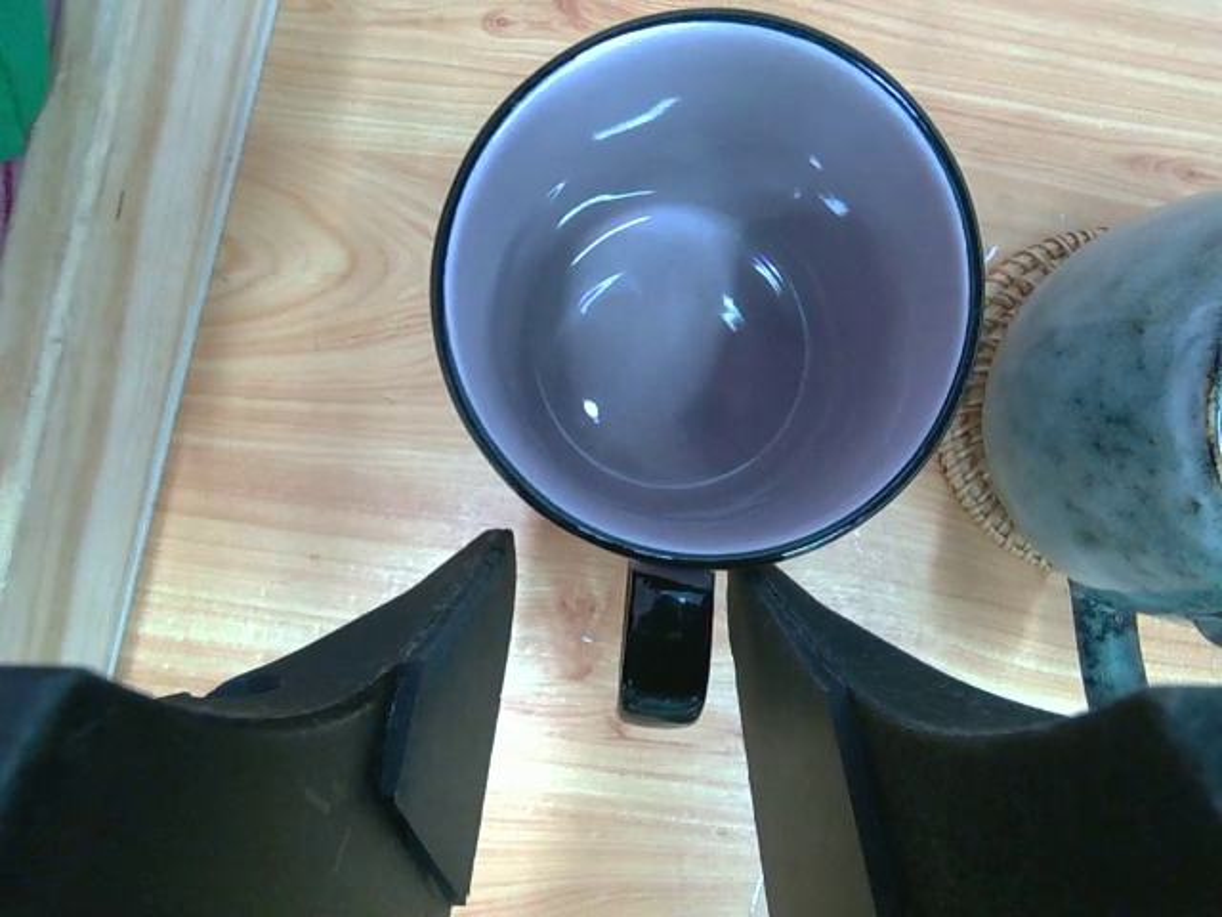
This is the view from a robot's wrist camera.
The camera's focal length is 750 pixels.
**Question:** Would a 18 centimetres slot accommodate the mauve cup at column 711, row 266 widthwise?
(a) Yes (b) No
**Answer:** (a) Yes

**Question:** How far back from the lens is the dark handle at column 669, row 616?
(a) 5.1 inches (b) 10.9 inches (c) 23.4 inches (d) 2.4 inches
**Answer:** (a) 5.1 inches

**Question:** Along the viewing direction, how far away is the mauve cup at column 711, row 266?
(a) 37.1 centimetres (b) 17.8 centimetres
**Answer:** (b) 17.8 centimetres

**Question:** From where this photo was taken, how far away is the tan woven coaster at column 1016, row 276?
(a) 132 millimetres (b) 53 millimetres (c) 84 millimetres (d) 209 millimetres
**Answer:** (d) 209 millimetres

